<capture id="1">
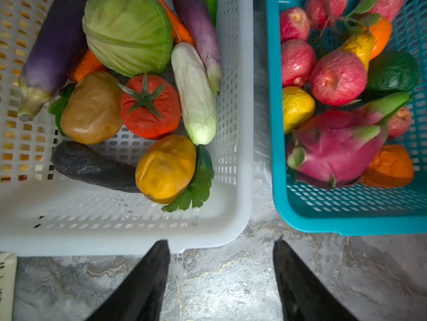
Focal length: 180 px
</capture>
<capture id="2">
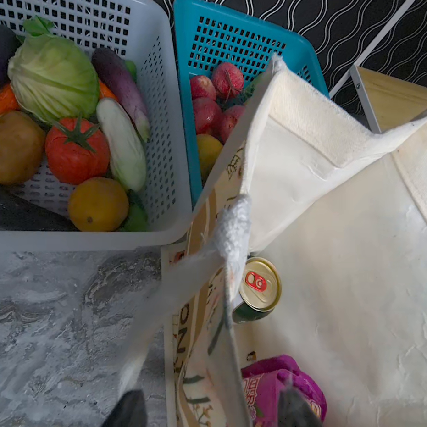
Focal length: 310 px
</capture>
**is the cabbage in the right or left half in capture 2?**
left

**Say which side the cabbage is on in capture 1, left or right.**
left

